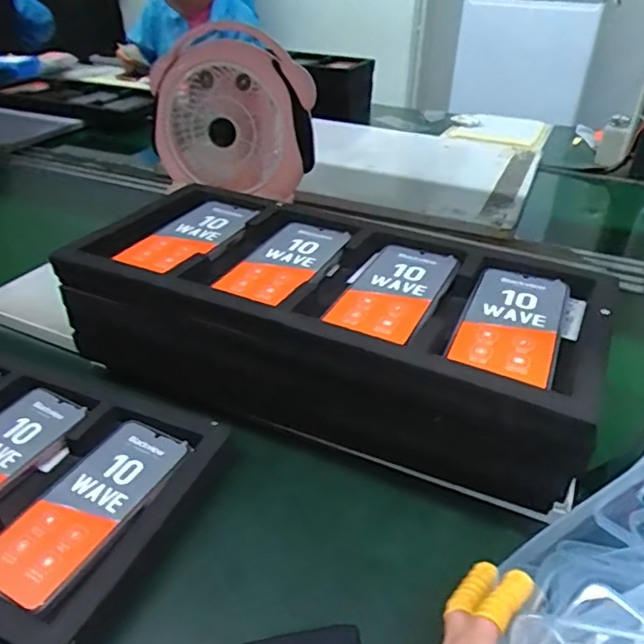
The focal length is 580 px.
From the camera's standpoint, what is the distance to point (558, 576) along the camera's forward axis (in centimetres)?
37.9

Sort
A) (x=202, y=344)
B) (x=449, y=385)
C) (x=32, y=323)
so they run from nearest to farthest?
1. (x=449, y=385)
2. (x=202, y=344)
3. (x=32, y=323)

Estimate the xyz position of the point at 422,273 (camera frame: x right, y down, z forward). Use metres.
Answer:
(0.096, -0.047, 0.554)

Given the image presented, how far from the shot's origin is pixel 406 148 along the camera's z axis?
139.5 cm

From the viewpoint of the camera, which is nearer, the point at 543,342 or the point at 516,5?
the point at 543,342

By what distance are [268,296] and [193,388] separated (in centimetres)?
13.3

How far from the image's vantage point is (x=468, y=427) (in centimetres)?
42.5

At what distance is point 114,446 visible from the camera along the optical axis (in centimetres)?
51.8

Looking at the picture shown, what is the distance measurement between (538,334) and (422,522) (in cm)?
18.1

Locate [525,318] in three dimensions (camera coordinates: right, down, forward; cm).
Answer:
(17.1, -0.3, 48.9)

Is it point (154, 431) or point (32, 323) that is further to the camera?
point (32, 323)

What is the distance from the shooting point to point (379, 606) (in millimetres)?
436

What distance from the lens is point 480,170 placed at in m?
1.198

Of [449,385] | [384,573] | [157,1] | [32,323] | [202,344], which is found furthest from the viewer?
[157,1]

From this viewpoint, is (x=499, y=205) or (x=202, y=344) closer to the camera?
(x=202, y=344)

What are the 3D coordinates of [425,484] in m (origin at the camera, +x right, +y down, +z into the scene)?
(0.090, 0.142, 0.505)

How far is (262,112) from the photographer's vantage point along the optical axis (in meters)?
0.923

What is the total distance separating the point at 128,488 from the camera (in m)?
0.484

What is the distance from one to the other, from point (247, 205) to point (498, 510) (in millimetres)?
422

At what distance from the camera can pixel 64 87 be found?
149.0 centimetres

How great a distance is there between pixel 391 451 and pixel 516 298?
0.570 ft

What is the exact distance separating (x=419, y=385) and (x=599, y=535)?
6.06 inches

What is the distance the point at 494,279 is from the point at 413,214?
44.2 centimetres
